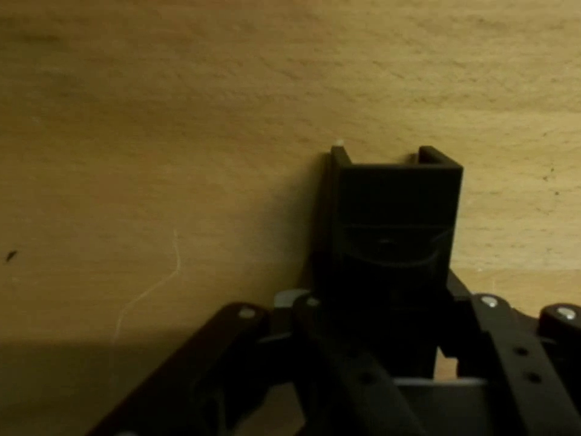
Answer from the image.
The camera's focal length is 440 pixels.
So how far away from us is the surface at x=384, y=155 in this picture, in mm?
158 millimeters from the camera.

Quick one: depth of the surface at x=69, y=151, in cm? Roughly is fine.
Looks like 16 centimeters.

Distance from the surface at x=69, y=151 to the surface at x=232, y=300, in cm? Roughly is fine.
Looks like 8 centimeters.

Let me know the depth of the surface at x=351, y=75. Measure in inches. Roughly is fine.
Roughly 6 inches from the viewpoint.

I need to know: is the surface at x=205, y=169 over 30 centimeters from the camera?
No

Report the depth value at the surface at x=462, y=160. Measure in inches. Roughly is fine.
Depth: 6 inches.

